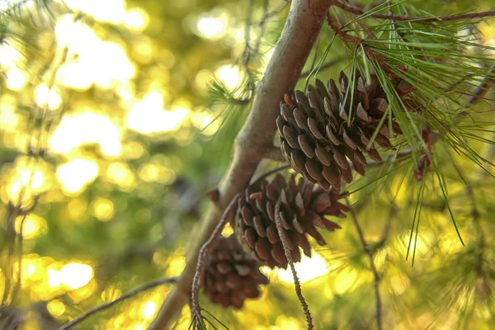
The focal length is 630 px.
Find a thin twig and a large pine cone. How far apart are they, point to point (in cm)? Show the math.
Thin twig: at (204, 256), depth ≈ 40.2 cm
Large pine cone: at (332, 130), depth ≈ 37.1 cm
Gap across the image ≈ 11.1 cm
Depth gap = 40.2 - 37.1 = 3.1 cm
Total distance = sqrt(gap across the image^2 + depth gap^2) = sqrt(11.1^2 + 3.1^2) = 11.5 cm
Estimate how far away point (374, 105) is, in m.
0.36
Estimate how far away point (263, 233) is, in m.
0.41
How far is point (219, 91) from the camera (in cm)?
44.8
